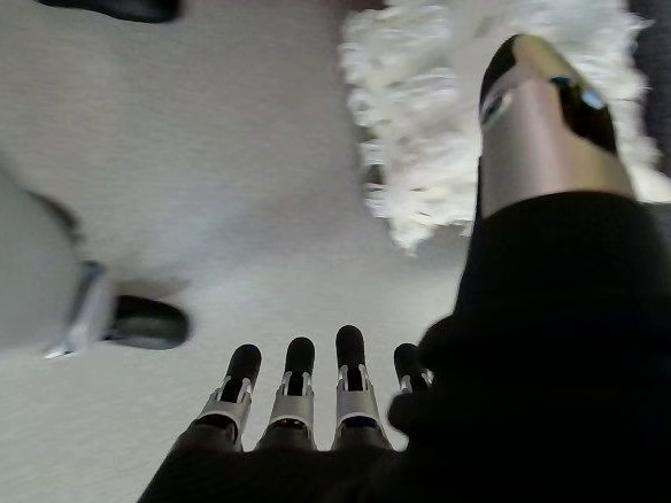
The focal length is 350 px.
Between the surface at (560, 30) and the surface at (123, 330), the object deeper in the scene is the surface at (123, 330).
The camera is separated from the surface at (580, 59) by 13.9 inches.
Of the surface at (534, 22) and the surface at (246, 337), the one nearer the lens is the surface at (534, 22).
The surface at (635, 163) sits 15.1 inches from the camera.
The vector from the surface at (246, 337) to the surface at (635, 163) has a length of 20.0 inches.
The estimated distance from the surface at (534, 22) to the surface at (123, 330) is 22.8 inches.
